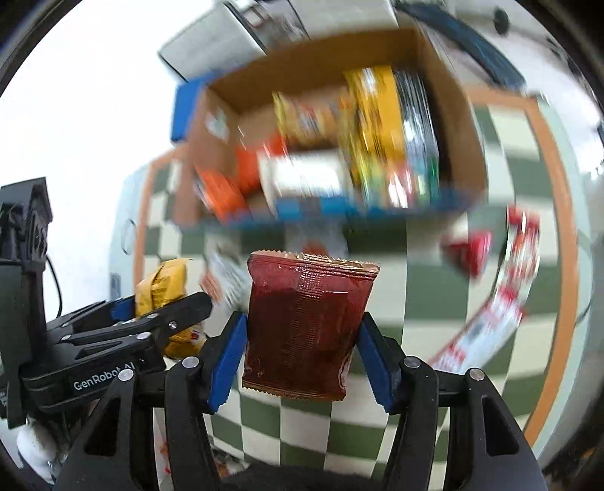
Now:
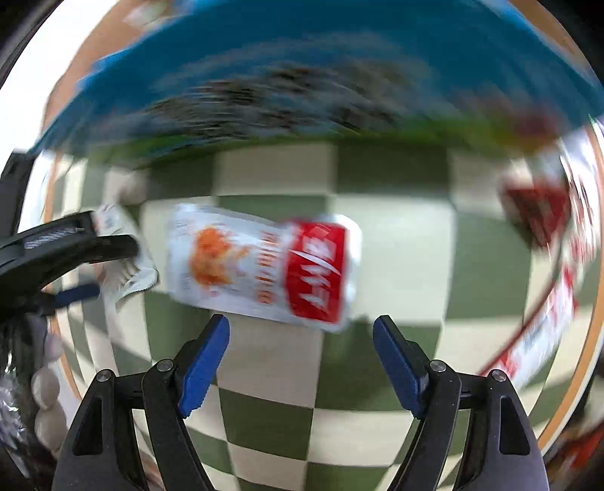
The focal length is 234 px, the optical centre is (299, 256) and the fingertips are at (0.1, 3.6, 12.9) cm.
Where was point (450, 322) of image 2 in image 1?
[408, 325]
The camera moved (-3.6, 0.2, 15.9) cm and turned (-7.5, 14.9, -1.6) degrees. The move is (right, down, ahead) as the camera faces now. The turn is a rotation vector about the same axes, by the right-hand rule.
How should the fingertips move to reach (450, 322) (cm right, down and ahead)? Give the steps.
Match in image 1: (408, 325)
Lens distortion: too large to triangulate
Depth ≈ 12.3 cm
Right of the camera ≈ 9.7 cm
Down from the camera ≈ 4.2 cm
Offset = (right, down, depth) − fingertips = (9.7, 4.2, 12.3) − (0.1, 3.6, 12.9) = (9.6, 0.6, -0.6) cm
Would closing now pinch that exact spot? no
